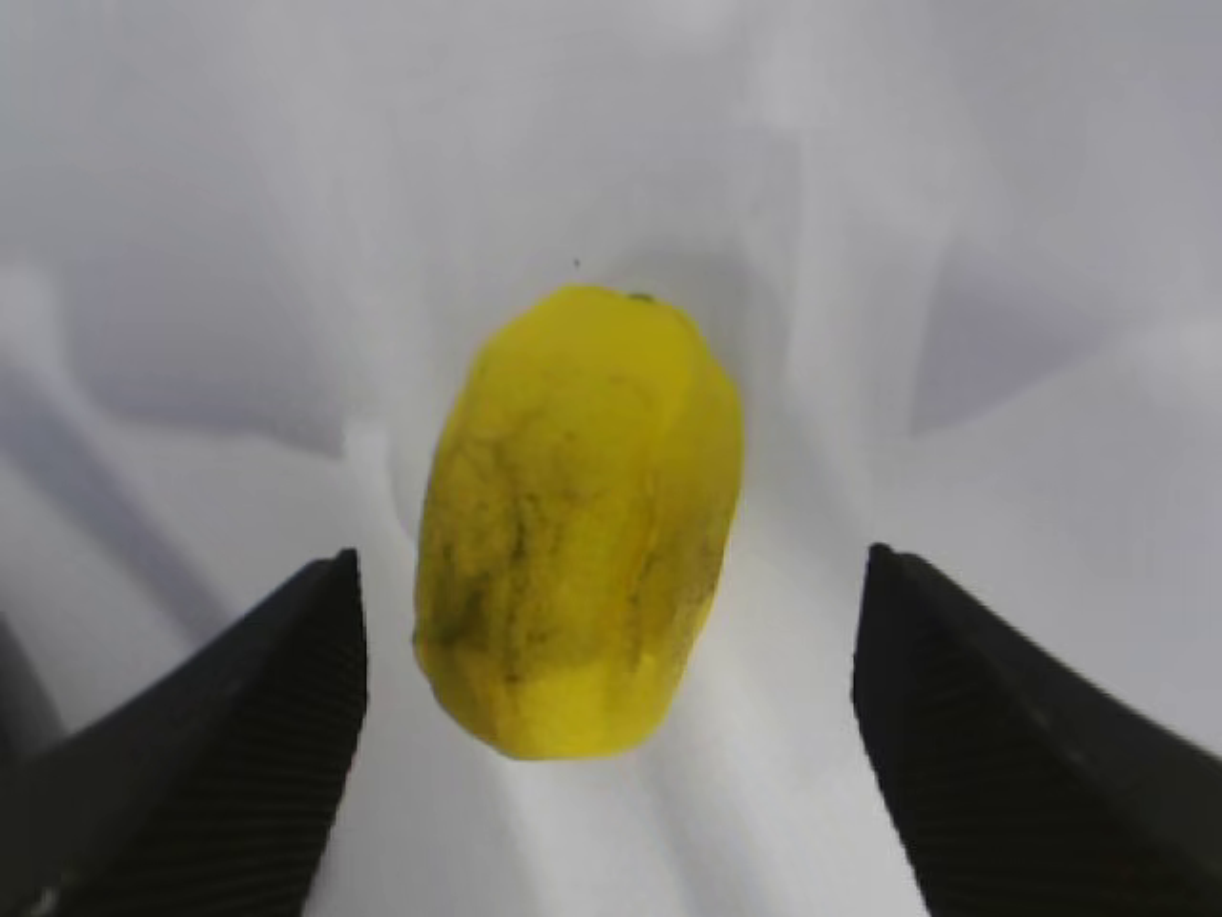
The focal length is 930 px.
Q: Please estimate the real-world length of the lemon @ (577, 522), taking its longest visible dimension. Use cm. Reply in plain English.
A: In real life, the lemon @ (577, 522) is about 6.4 cm long.
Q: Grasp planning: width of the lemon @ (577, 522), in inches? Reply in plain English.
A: The real-world width of the lemon @ (577, 522) is close to 1.7 in.
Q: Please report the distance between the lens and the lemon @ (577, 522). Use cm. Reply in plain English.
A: The lemon @ (577, 522) is at a depth of 11.4 cm.
